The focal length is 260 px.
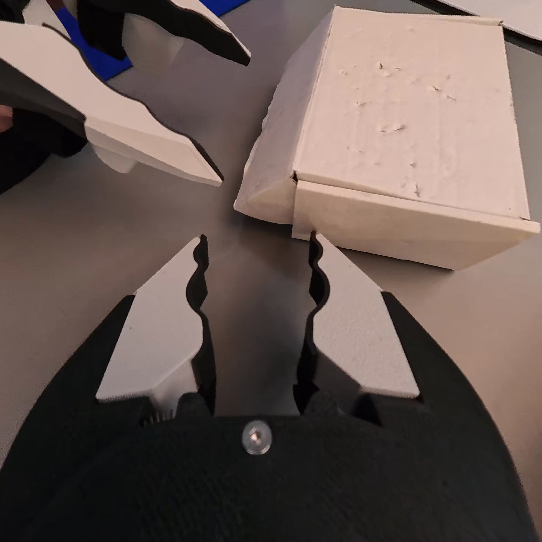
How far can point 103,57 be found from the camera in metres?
0.220

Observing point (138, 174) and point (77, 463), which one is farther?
point (138, 174)

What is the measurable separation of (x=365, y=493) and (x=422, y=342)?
45 millimetres

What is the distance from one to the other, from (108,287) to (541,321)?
0.257 metres

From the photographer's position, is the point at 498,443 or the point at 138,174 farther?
the point at 138,174

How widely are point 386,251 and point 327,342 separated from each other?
100mm

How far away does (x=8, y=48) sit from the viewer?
0.089 m

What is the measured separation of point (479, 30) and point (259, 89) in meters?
0.156

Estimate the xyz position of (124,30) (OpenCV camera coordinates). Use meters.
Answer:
(-0.087, -0.143, 0.142)

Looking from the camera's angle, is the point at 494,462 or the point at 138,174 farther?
the point at 138,174

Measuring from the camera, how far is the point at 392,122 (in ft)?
0.430

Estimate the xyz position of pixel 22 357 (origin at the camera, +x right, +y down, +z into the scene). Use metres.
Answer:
(-0.148, 0.051, 0.150)

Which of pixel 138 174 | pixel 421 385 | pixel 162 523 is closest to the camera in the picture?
pixel 162 523

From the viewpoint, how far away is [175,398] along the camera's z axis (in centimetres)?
6.8

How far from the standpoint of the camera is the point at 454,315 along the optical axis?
154 millimetres

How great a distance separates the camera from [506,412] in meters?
0.137

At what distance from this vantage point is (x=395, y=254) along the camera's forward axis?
0.510 feet

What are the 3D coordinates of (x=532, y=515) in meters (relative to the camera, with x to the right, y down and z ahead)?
(0.114, 0.106, 0.123)

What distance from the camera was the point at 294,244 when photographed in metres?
0.172

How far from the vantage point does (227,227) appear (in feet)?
0.582

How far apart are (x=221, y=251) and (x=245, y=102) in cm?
14.4

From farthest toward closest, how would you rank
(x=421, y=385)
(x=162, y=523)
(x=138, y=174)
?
(x=138, y=174) → (x=421, y=385) → (x=162, y=523)

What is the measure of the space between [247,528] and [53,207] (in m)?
0.235
